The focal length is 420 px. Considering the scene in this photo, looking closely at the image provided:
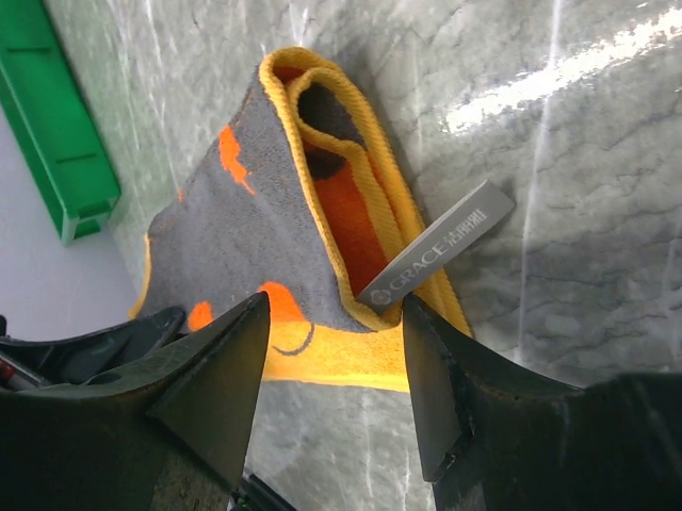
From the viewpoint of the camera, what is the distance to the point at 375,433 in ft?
0.741

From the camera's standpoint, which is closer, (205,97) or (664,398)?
(664,398)

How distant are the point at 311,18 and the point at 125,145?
326 mm

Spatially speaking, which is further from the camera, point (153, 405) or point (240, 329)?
point (240, 329)

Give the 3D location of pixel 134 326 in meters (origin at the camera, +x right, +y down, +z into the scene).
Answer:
(-0.149, 0.051, 0.289)

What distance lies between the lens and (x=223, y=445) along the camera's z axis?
0.315 feet

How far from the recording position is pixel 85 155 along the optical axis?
0.462 m

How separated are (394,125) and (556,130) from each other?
5.5 cm

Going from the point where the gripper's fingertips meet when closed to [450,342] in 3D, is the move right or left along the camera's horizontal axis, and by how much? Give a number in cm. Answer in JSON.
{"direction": "right", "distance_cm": 2.9}

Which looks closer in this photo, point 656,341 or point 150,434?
point 150,434

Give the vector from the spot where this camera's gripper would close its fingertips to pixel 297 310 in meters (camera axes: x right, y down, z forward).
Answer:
(-0.019, 0.009, 0.052)

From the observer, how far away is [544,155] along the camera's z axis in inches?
4.27

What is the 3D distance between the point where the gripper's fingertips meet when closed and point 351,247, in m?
0.023

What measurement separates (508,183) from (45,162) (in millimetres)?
490

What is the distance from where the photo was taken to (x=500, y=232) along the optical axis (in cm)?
12.6

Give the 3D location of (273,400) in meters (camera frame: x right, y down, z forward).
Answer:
(-0.061, 0.119, 0.336)

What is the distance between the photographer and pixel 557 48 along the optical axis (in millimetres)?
97

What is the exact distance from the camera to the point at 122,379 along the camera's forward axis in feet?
0.248

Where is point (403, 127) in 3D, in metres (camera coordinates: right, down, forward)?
(0.018, -0.042, 0.140)

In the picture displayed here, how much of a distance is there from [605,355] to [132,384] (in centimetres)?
11.6

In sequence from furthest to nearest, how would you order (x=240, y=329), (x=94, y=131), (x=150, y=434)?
(x=94, y=131), (x=240, y=329), (x=150, y=434)

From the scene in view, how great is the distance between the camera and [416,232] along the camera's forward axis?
148mm

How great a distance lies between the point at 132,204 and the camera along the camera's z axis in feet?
1.539

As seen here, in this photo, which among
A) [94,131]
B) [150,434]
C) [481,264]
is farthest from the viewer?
[94,131]

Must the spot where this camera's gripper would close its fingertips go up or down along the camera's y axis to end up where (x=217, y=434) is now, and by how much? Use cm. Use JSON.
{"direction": "down", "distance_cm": 2.2}

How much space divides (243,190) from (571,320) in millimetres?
144

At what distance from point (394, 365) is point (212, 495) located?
10.6cm
